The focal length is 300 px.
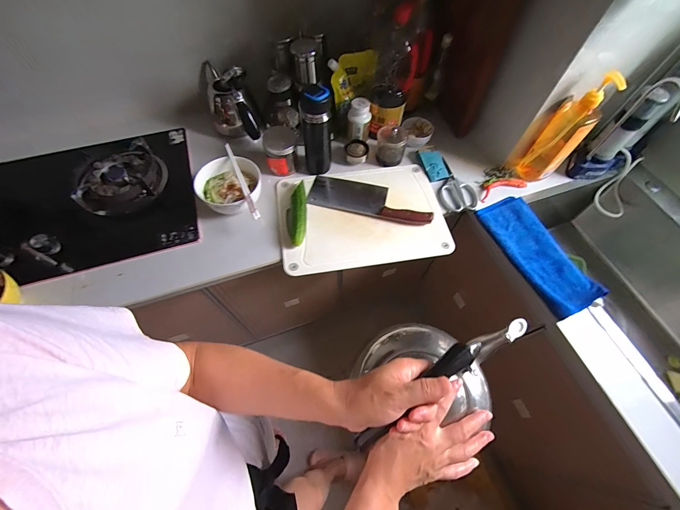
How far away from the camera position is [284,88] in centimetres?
74.9

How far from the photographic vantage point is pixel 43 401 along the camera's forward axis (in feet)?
0.622

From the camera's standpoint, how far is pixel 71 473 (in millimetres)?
176

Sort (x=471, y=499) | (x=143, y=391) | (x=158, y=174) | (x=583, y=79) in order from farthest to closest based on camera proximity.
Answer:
(x=471, y=499) → (x=158, y=174) → (x=583, y=79) → (x=143, y=391)

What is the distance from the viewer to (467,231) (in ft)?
3.601

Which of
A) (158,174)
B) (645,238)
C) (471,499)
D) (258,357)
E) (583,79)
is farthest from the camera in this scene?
(471,499)

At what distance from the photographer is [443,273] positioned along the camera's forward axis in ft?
3.881

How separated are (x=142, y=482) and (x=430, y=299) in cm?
111.9

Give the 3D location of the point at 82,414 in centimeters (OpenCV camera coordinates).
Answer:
(-17.4, 10.8, 20.1)

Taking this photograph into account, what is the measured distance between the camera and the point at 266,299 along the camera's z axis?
93.7cm

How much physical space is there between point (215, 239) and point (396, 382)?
0.556 m

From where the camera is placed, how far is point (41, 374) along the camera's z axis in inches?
7.84

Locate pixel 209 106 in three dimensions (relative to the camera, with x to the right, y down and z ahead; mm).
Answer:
(-362, -414, 827)

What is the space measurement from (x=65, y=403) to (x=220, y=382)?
15.9 cm

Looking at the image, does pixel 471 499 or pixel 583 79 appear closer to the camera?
pixel 583 79

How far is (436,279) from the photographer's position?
1196 millimetres

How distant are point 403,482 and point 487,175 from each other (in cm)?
75.1

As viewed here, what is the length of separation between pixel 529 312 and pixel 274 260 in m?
0.879

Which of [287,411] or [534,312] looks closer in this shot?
[287,411]

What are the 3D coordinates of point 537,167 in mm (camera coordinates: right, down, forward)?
(528, -234, 797)

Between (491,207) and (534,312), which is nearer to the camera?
(491,207)

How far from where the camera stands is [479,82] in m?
0.791

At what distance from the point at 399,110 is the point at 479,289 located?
0.704 metres
